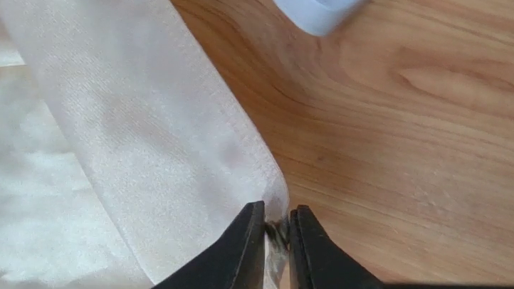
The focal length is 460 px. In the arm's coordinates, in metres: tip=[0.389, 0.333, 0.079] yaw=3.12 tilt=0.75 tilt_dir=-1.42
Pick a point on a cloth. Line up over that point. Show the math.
Cloth: at (49, 159)
Where the gripper would land: (297, 181)
Offset right in the picture ≈ -0.120 m
Offset up in the picture ≈ 0.009 m
Picture right, in the arm's axes = (cos(yaw), sin(yaw)) = (cos(3.12), sin(3.12)) = (-1.000, 0.022)
Picture up, in the arm's axes = (-sin(yaw), cos(yaw)) = (-0.022, -1.000)
Move = offset right × picture right + offset up × picture up = -0.120 × (-1.000, 0.022) + 0.009 × (-0.022, -1.000) = (0.120, -0.012) m
Target = tip + move = (0.389, 0.333) + (0.120, -0.012) = (0.509, 0.321) m
Length of the move = √(0.120² + (-0.012)²) = 0.121 m
Lined up already (within 0.02 m)? 0.121 ≥ 0.02, so no
